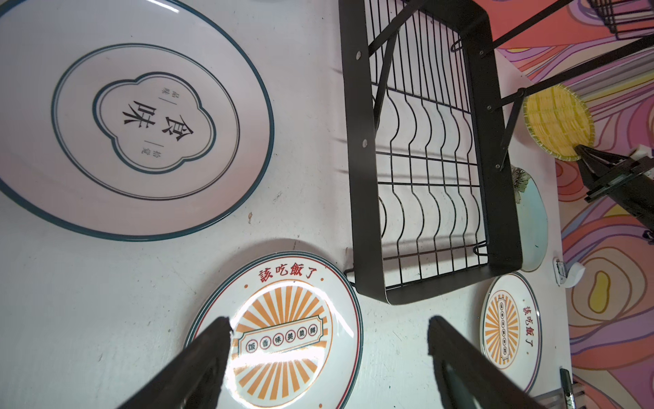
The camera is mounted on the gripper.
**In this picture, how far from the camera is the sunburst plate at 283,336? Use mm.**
235 mm

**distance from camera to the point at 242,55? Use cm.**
23 cm

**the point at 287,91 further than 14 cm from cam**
Yes

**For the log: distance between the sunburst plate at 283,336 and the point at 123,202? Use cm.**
18 cm

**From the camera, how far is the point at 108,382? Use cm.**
17 cm

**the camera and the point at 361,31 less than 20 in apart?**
Yes

